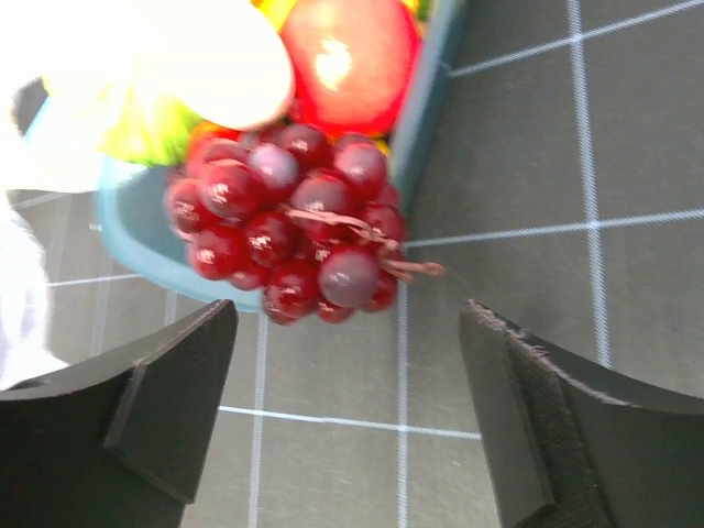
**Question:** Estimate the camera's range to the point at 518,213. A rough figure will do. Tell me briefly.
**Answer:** In camera coordinates, the point at 518,213 has a depth of 24 centimetres.

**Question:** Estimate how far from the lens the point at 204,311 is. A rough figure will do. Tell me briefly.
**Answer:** The point at 204,311 lies at roughly 13 centimetres from the camera.

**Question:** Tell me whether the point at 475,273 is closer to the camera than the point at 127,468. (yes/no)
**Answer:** no

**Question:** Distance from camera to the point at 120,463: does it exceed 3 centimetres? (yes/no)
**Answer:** yes

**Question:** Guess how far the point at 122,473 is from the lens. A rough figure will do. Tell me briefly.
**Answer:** In camera coordinates, the point at 122,473 has a depth of 8 centimetres.

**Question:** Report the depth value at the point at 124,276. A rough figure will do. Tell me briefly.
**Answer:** The range from the camera to the point at 124,276 is 41 centimetres.

